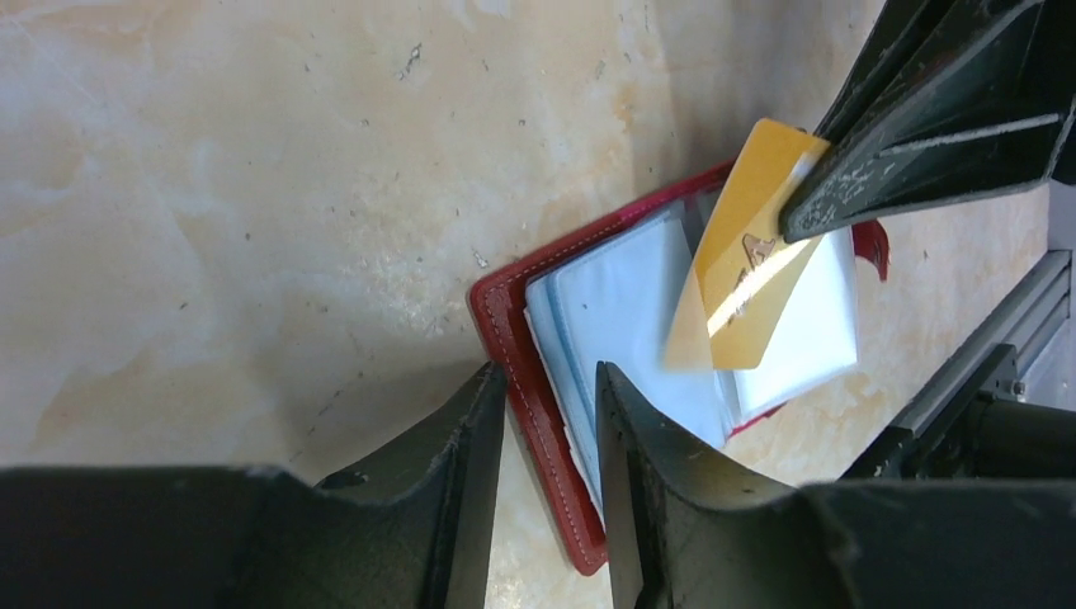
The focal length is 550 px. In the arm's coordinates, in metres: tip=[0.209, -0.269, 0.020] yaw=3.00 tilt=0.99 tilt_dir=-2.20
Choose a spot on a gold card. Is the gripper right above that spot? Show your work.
Gold card: at (749, 265)
Where the gripper would land: (525, 370)
Error right in the image: about 0.077 m
Error up in the image: about 0.031 m
Image right, in the arm's axes = (cos(yaw), sin(yaw)) = (cos(3.00), sin(3.00)) = (-0.990, 0.141)
Image up, in the arm's axes = (-sin(yaw), cos(yaw)) = (-0.141, -0.990)
Move = error right * image right + error up * image up = 0.077 * (-0.990, 0.141) + 0.031 * (-0.141, -0.990) = (-0.081, -0.020) m
New position = tip + move = (0.209, -0.269) + (-0.081, -0.020) = (0.128, -0.289) m
Length of the move = sqrt((-0.081)^2 + (-0.020)^2) = 0.083 m
Lined up (within 0.02 m)? 0.083 >= 0.02, so no
